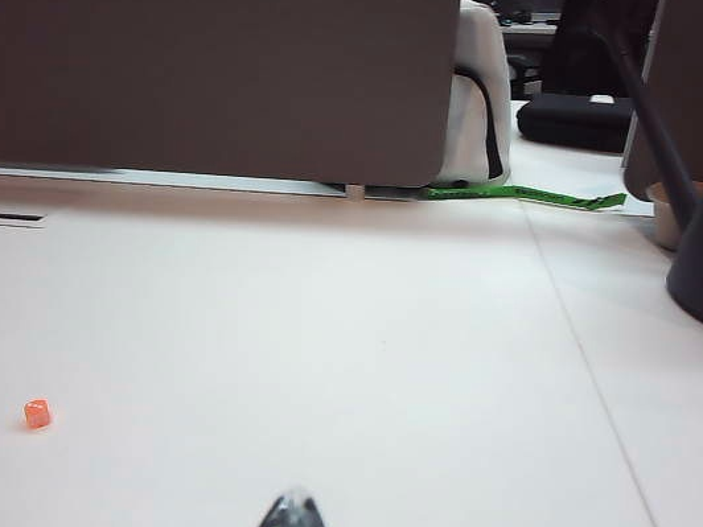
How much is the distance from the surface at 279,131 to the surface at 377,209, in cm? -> about 14.2 centimeters
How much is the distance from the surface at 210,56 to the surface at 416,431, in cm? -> about 47.9 centimeters
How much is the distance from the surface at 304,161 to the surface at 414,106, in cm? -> about 14.1 centimeters
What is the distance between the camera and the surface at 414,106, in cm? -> about 65.5 centimeters
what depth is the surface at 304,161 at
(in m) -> about 0.698 meters
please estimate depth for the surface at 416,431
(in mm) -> about 356 millimeters
